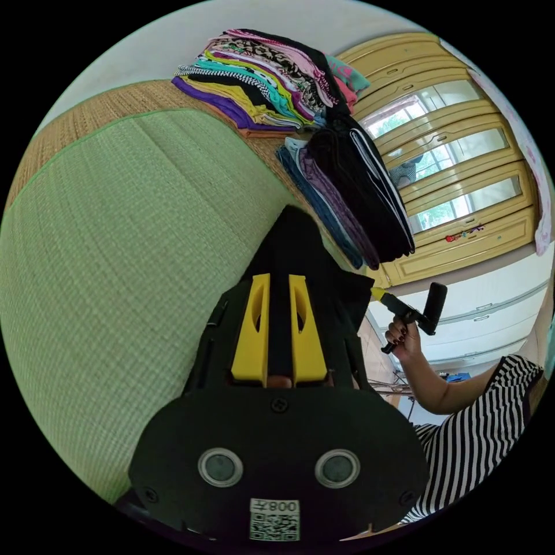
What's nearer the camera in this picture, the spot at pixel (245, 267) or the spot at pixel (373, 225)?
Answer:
The spot at pixel (245, 267) is closer.
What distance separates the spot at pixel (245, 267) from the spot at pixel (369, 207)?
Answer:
Approximately 35.9 centimeters.
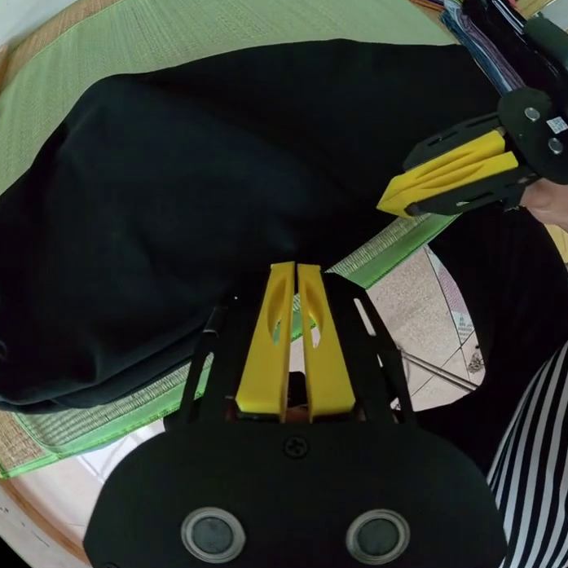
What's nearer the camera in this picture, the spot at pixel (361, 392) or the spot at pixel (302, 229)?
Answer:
The spot at pixel (361, 392) is closer.
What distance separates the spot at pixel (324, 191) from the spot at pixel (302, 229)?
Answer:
Approximately 4.6 centimeters.
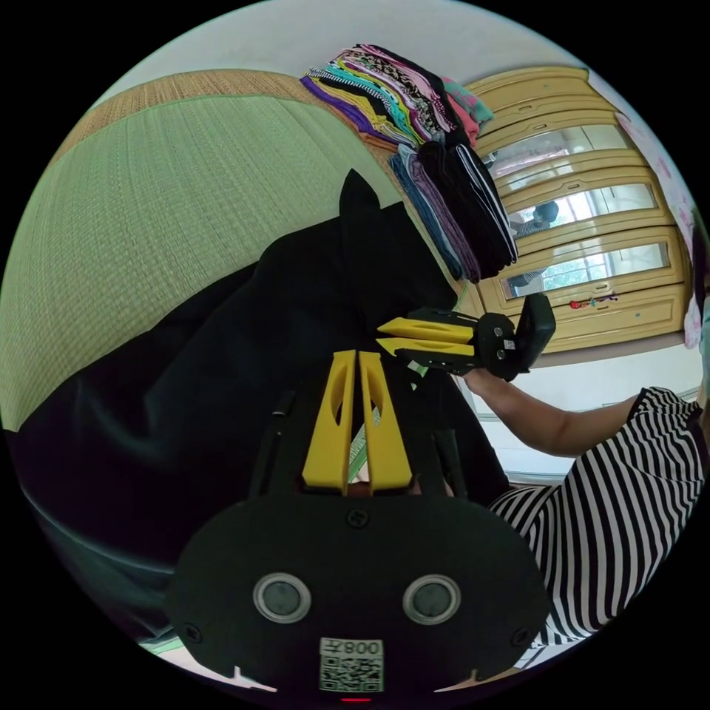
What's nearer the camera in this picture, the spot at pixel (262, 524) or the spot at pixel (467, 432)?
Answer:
The spot at pixel (262, 524) is closer.
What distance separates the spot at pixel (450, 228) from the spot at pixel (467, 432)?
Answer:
Approximately 55.9 centimeters.
